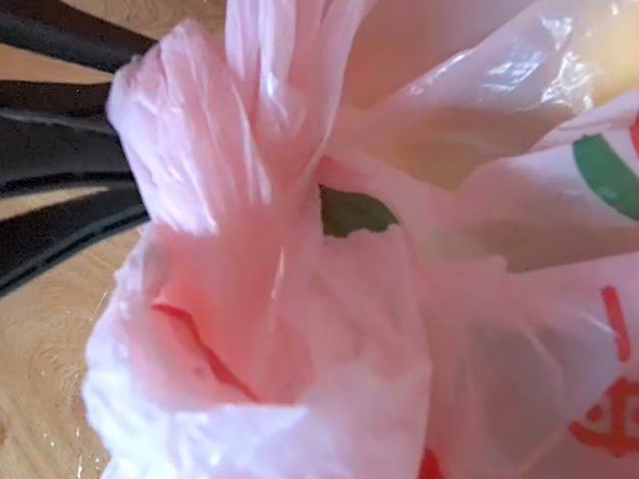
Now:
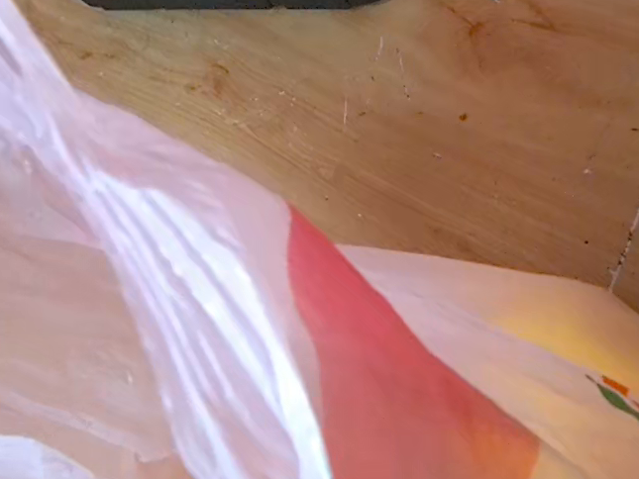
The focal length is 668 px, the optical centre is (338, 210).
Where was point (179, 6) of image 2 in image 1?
out of view
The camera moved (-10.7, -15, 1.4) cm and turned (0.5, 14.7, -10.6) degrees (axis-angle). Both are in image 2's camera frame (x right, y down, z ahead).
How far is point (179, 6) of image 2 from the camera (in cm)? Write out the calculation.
Match in image 1: out of view, so can't triangulate
Estimated depth ≈ 43.8 cm
